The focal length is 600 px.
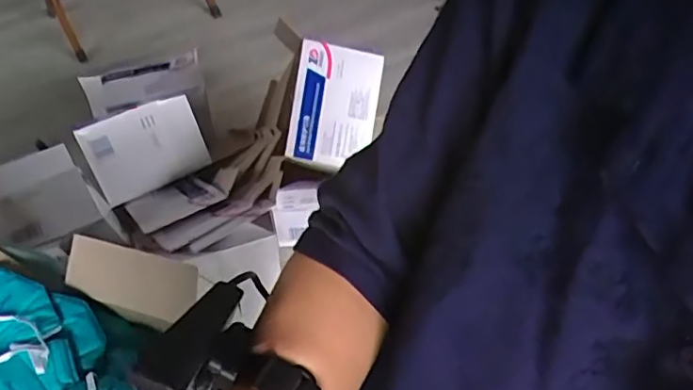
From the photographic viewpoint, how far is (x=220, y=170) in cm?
132.0

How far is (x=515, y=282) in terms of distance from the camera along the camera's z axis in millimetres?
261

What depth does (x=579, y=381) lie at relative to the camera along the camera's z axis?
0.813ft

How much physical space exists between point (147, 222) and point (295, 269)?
0.821 m

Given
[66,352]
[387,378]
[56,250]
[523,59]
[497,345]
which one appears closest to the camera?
[523,59]

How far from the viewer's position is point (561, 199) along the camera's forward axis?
0.808ft

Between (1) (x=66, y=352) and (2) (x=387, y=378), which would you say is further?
(1) (x=66, y=352)

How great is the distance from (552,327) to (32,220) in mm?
998

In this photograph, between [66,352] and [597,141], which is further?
[66,352]

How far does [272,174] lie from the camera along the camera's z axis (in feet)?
3.933

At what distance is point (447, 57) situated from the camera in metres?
0.285

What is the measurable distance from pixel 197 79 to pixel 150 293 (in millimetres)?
1176

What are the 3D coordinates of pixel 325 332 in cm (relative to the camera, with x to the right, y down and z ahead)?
(-1.1, 7.3, 32.0)

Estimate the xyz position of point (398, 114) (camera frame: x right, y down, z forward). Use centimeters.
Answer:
(2.8, -4.3, 32.1)

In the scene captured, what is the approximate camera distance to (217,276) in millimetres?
1043

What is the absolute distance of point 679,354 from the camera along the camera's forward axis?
21.1 cm

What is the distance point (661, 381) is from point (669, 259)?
53mm

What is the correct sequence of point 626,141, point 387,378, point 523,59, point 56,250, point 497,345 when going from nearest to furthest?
point 626,141 < point 523,59 < point 497,345 < point 387,378 < point 56,250

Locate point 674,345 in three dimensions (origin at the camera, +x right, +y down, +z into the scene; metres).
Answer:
(0.117, 0.054, 0.213)

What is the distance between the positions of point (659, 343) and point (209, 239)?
0.947 metres

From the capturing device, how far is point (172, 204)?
1.185 meters

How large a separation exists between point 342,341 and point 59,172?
99.1cm

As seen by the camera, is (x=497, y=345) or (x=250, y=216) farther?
(x=250, y=216)
